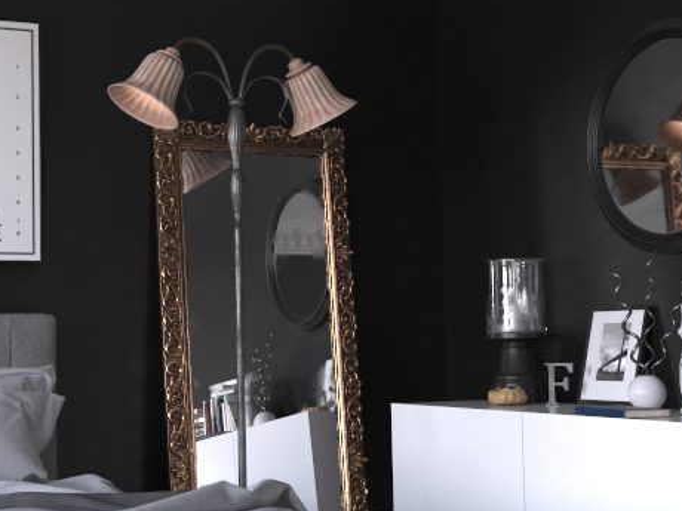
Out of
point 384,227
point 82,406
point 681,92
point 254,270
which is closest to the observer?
point 681,92

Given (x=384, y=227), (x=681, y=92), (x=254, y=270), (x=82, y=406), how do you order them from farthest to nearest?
(x=384, y=227) → (x=254, y=270) → (x=82, y=406) → (x=681, y=92)

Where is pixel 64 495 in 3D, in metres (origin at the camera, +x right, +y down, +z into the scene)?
(-0.77, 0.67, 3.60)

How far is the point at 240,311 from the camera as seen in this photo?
5385 mm

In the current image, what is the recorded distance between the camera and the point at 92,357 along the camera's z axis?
5757 mm

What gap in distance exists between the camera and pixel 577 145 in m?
5.84

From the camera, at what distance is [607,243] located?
5671mm

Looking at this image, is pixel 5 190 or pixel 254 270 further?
pixel 254 270

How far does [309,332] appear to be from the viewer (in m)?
6.18

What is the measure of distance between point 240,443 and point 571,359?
4.98ft

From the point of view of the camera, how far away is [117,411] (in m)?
5.80

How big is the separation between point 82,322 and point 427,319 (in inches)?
71.1

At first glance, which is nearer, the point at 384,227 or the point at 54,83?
the point at 54,83

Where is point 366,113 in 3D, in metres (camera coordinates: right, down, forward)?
(0.12, -0.70, 6.55)

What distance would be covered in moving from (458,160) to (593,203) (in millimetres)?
1020

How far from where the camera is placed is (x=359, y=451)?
6209 mm

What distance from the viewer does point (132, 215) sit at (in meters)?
5.90

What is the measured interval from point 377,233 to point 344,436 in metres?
1.03

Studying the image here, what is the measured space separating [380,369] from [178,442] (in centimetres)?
118

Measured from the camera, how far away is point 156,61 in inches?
205

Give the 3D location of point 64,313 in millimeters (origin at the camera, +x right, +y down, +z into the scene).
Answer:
(-1217, 256, 5706)

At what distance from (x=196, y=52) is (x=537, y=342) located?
205 centimetres
